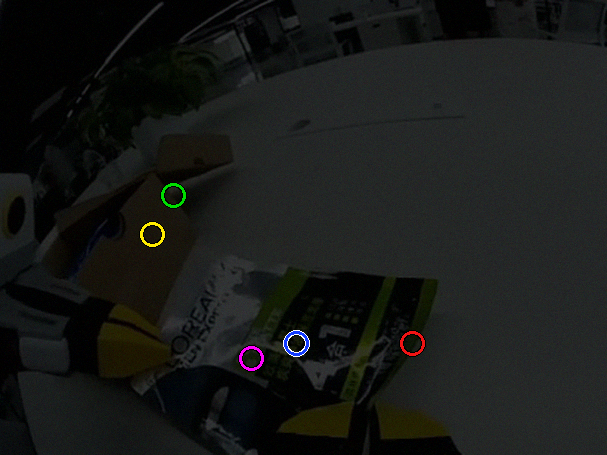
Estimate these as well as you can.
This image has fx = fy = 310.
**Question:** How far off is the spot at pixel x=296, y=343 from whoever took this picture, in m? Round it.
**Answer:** 0.15 m.

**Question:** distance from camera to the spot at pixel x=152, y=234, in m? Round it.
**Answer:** 0.28 m.

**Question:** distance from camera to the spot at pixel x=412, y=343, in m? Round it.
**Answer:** 0.12 m.

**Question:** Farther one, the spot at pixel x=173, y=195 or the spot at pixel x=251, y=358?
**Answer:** The spot at pixel x=173, y=195.

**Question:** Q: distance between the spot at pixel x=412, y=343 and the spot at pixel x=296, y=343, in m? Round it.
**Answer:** 0.06 m.

